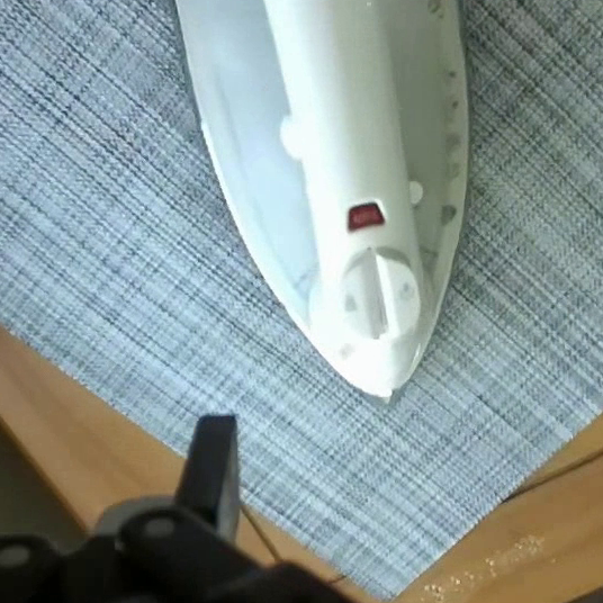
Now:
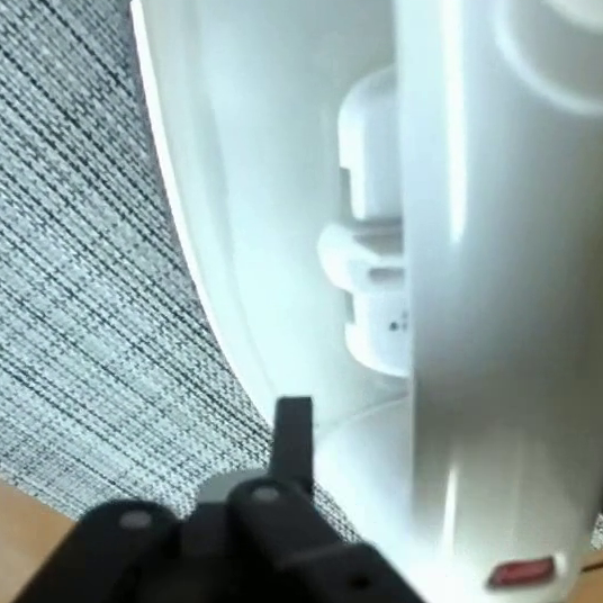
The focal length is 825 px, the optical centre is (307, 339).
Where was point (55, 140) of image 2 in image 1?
[113, 149]
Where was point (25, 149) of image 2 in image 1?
[97, 157]
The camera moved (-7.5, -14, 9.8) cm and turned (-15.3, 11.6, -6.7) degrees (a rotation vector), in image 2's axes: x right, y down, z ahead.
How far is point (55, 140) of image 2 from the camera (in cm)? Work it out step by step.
Match in image 1: (113, 149)
Lens distortion: small
With the camera's turn undone = (113, 149) rotated by (15.3, -11.6, 6.7) degrees = (-67, -168)
Shift in y = -168 - 140 = -308 px
Pixels from centre = -168 - 339 = -507 px
Depth = (focal length * move down - pixels from centre * move ahead) / shift = (825 * (-14) - (-507) * 9.8) / (-308) = (-11550 - (-4968.6)) / (-308) = -6581.4 / (-308) = 21.4 cm
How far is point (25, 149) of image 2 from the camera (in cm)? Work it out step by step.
Match in image 1: (97, 157)
Lens distortion: small
With the camera's turn undone = (97, 157) rotated by (15.3, -11.6, 6.7) degrees = (-88, -162)
Shift in y = -162 - 149 = -311 px
Pixels from centre = -162 - 339 = -501 px
Depth = (focal length * move down - pixels from centre * move ahead) / shift = (825 * (-14) - (-501) * 9.8) / (-311) = (-11550 - (-4909.8)) / (-311) = -6640.2 / (-311) = 21.4 cm
